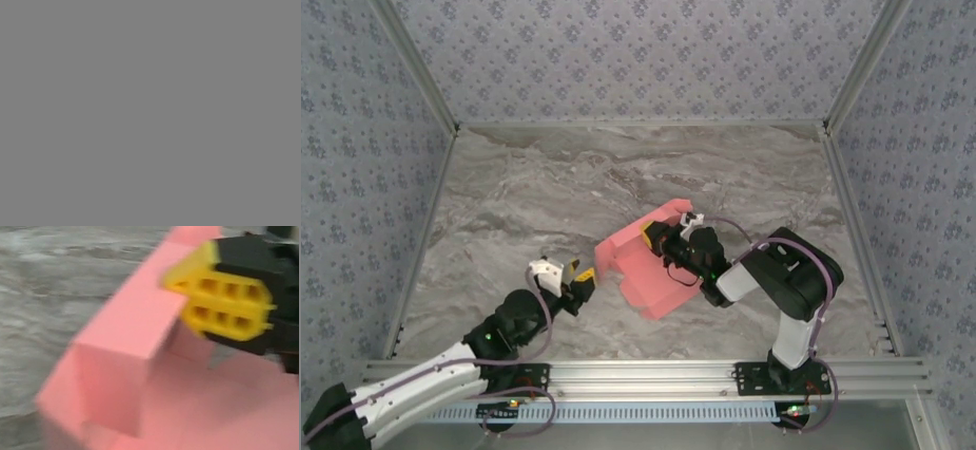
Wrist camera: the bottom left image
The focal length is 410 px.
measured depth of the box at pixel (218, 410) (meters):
0.32
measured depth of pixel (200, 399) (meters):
0.33
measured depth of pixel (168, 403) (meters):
0.32
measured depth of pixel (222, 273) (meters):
0.22
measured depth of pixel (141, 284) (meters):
0.25
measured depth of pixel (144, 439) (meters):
0.28
